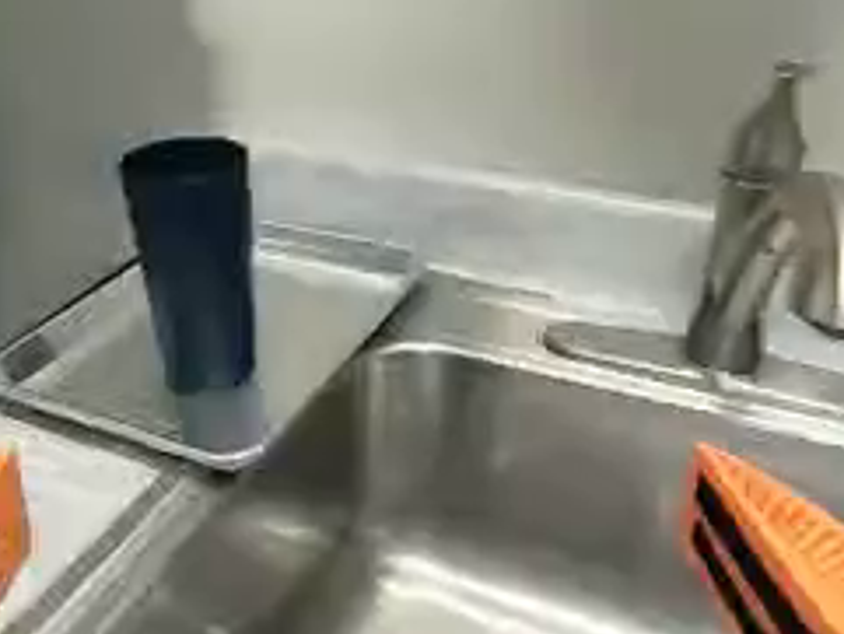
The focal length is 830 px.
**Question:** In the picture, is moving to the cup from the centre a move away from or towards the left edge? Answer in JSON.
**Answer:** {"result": "towards"}

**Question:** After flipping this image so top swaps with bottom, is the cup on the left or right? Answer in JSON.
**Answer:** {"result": "left"}

